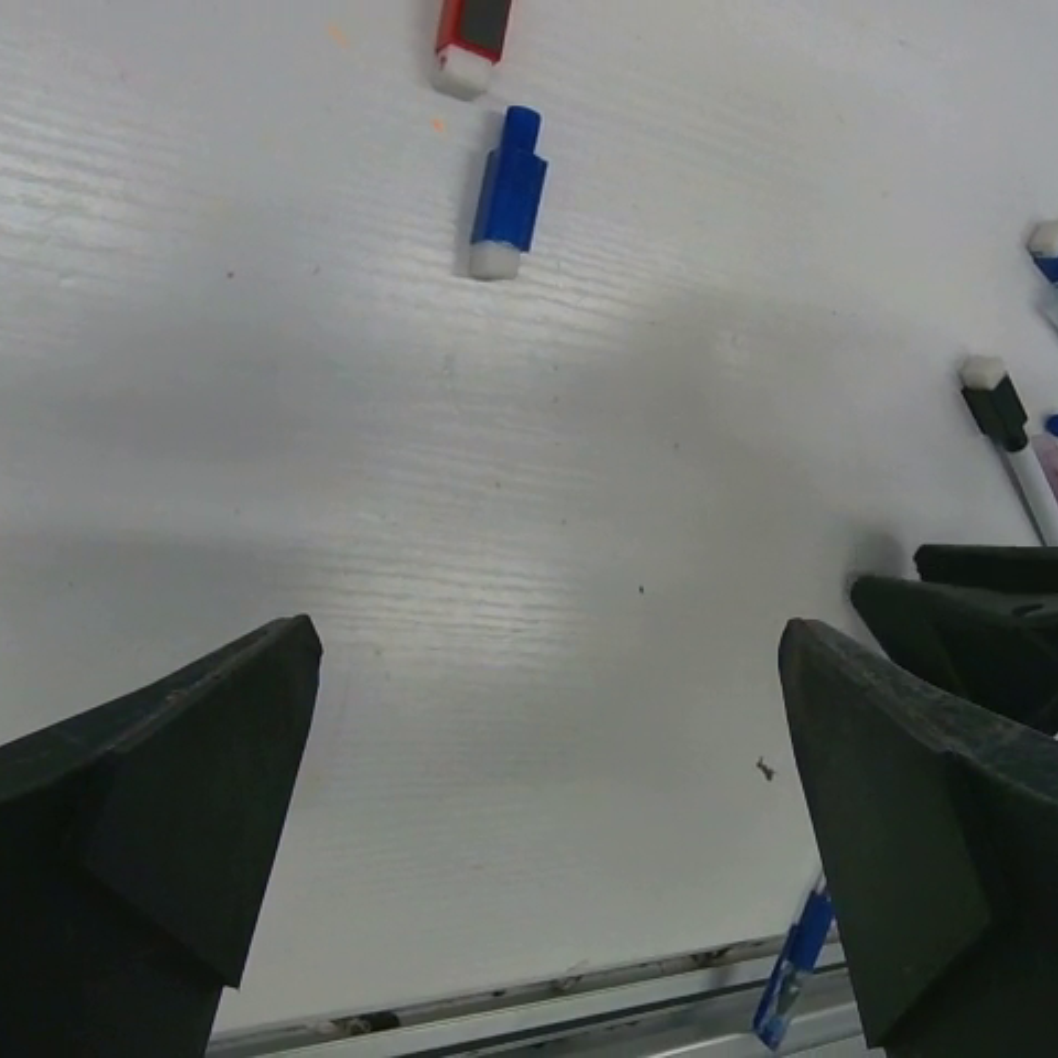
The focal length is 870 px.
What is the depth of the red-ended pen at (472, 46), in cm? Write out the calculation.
True size ≈ 1.5 cm
Endpoints: (437, 40), (502, 52)
Size in pixels = √((502 − 437)² + (52 − 40)²) = 66 px
Distance from the camera = focal length × true size ÷ size in pixels = 870 × 1.5 ÷ 66 = 19.8 cm
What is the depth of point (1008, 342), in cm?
31.4
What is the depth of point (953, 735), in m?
0.091
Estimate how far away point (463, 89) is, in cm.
20.2
